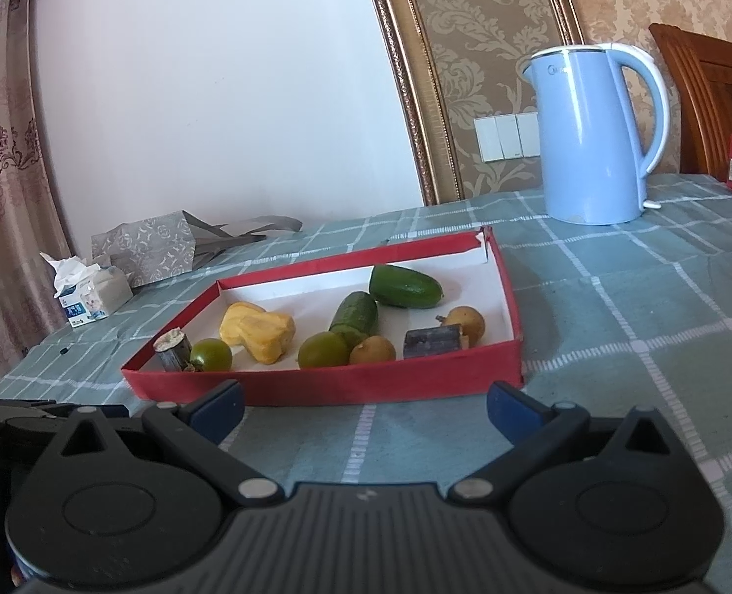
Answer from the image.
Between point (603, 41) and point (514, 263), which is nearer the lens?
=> Point (514, 263).
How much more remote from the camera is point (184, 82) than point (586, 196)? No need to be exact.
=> About 38cm.
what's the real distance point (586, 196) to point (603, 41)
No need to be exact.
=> About 53cm.
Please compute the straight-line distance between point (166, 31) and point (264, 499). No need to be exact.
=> About 114cm.
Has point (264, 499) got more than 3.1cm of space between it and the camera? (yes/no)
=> Yes.
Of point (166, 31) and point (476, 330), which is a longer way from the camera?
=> Point (166, 31).
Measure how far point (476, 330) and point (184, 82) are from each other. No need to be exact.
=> About 97cm.
